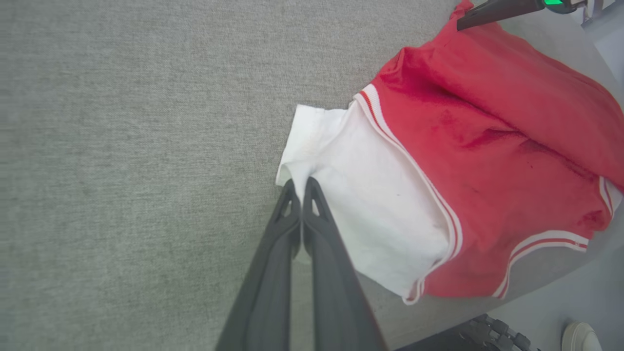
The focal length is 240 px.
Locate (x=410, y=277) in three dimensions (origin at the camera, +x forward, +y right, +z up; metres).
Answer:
(0.145, 0.060, -0.068)

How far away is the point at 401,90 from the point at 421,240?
11.3 cm

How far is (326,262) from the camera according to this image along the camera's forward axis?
6.8 centimetres

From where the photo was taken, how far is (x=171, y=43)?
150 millimetres

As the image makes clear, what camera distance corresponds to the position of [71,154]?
11.9 centimetres

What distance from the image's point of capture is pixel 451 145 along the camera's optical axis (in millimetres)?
182

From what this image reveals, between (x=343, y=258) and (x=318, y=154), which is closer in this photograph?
(x=343, y=258)

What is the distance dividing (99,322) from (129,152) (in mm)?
86

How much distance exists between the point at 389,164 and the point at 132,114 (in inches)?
6.19

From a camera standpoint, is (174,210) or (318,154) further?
(318,154)

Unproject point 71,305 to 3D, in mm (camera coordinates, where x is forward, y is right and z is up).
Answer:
(107, -116, -67)

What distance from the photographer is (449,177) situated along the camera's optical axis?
0.172m

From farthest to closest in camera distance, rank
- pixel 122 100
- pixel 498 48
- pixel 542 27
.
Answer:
pixel 542 27
pixel 498 48
pixel 122 100

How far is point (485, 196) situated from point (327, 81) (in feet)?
0.490

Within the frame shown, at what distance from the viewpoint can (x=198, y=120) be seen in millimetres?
142

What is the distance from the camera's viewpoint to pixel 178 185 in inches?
5.18

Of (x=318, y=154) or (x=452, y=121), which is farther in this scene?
(x=452, y=121)

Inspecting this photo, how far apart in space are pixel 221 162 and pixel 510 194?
0.725 ft

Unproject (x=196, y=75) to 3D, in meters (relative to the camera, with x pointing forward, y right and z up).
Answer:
(0.149, -0.073, 0.058)

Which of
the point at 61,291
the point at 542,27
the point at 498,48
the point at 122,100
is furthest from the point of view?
the point at 542,27

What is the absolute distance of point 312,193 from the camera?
9.3cm

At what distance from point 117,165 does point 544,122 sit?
1.046ft

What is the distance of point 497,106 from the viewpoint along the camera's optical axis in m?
0.190
